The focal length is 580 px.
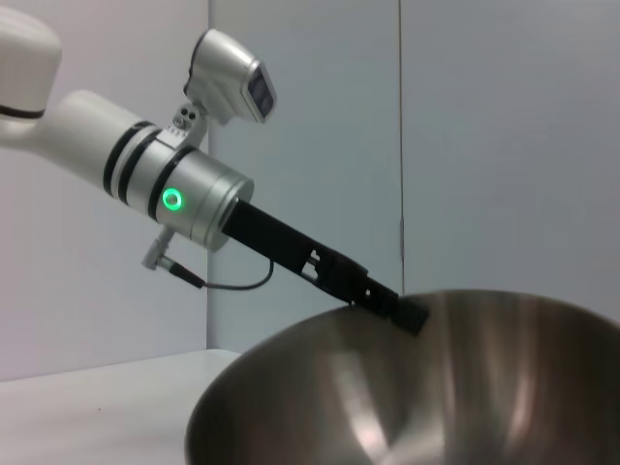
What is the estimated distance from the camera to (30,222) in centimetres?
75.9

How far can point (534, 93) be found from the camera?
1.892ft

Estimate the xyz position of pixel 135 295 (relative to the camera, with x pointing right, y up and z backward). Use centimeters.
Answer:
(-26.7, -9.1, -86.6)

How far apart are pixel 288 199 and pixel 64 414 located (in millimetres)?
391

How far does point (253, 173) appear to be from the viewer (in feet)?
2.915

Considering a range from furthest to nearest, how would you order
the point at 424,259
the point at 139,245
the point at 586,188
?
the point at 139,245 → the point at 424,259 → the point at 586,188

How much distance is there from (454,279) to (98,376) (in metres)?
0.475

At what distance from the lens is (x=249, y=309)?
2.939ft

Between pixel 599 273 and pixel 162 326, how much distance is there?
620mm

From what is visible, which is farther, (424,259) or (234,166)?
(234,166)

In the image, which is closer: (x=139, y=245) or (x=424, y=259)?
(x=424, y=259)

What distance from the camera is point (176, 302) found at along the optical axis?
3.008ft

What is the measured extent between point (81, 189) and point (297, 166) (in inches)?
11.67

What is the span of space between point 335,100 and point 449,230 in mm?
242

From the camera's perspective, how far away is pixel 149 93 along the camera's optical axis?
2.902 ft

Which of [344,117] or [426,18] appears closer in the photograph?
[426,18]

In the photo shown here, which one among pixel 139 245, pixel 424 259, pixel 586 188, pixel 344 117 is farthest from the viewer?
pixel 139 245

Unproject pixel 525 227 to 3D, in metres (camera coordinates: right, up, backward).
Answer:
(0.206, 0.007, -0.583)

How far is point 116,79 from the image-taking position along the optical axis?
845mm

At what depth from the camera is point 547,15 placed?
1.865ft

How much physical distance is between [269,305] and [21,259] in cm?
33.2

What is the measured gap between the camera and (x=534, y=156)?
57.6 cm

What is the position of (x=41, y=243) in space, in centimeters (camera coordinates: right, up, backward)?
(-35.8, -1.3, -76.9)
